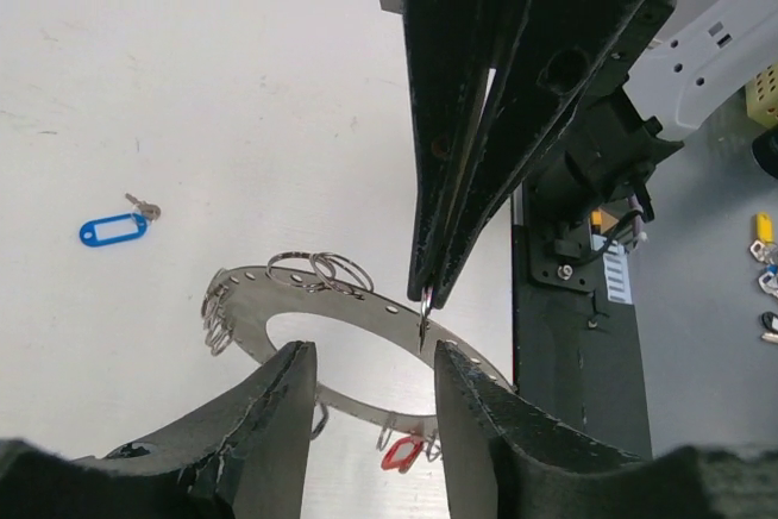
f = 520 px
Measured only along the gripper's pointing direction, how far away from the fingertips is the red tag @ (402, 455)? 7.4 centimeters
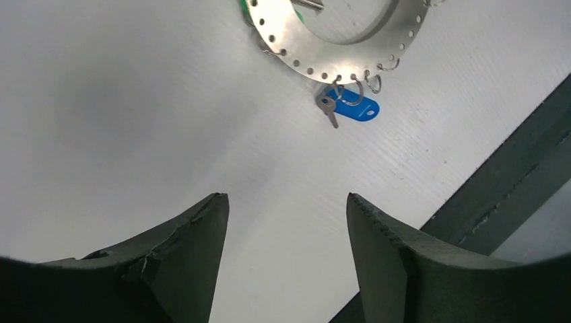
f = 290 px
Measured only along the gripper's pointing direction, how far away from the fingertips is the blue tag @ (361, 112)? 10.3 centimeters
